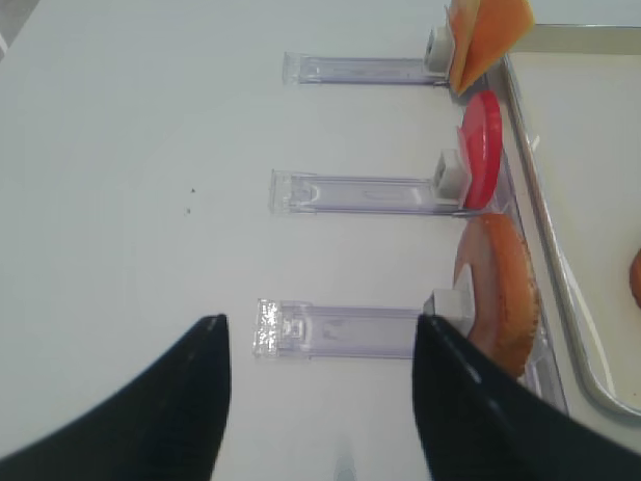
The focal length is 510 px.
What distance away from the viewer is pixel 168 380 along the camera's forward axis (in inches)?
3.42

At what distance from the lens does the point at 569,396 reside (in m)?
0.311

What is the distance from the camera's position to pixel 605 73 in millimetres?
462

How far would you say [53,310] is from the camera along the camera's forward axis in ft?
1.110

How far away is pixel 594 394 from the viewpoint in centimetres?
31.0

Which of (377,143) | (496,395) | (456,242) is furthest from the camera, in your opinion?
(377,143)

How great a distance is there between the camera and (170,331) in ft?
1.081

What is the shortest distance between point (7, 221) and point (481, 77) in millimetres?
410

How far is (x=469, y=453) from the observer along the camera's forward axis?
84 mm

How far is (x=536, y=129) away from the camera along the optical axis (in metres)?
0.428

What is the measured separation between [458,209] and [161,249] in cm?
22.0

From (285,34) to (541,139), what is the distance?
0.263 metres

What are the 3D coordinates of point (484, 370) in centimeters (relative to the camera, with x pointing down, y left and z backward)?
(2.3, -2.9, -9.1)

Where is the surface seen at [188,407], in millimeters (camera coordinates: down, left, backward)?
(28, 22, -88)

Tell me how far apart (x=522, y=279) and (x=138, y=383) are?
200mm

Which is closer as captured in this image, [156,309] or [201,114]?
[156,309]

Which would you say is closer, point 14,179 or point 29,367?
point 29,367

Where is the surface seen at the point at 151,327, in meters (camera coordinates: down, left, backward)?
(0.056, 0.109, -0.331)

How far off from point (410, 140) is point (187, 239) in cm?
19.7

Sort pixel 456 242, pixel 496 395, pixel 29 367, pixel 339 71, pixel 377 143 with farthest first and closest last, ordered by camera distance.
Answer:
pixel 339 71 → pixel 377 143 → pixel 456 242 → pixel 29 367 → pixel 496 395

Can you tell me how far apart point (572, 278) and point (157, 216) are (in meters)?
0.299

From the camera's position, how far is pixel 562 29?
46.8cm
